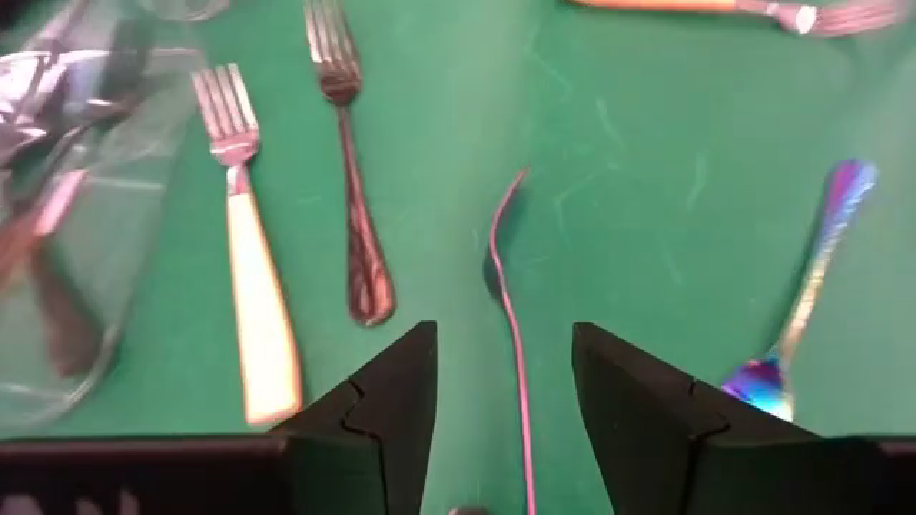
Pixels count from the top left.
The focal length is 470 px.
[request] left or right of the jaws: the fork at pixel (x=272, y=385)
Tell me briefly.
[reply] Going by the photo, left.
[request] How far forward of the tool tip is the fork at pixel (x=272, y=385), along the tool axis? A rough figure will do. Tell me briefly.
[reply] Approximately 2 inches.
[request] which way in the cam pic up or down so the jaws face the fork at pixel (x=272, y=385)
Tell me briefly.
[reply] In the picture, down.
